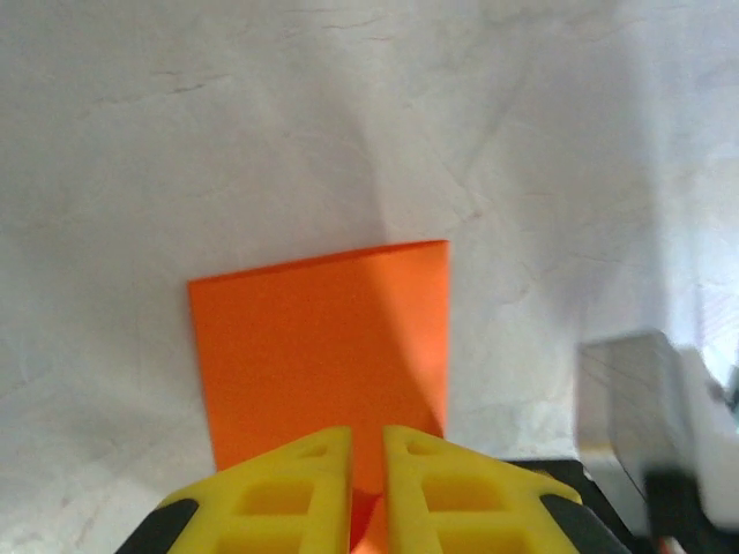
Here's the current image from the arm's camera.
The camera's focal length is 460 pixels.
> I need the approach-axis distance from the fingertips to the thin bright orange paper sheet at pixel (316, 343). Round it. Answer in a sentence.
Along where the gripper points, the separation between its tips and the thin bright orange paper sheet is 6 cm.
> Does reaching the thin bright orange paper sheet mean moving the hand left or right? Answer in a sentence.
To bring the tool in line with the thin bright orange paper sheet, nudge it left.
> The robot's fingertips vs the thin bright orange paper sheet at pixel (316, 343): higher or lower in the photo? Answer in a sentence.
In the photo, the robot's fingertips appear lower than the thin bright orange paper sheet at pixel (316, 343).
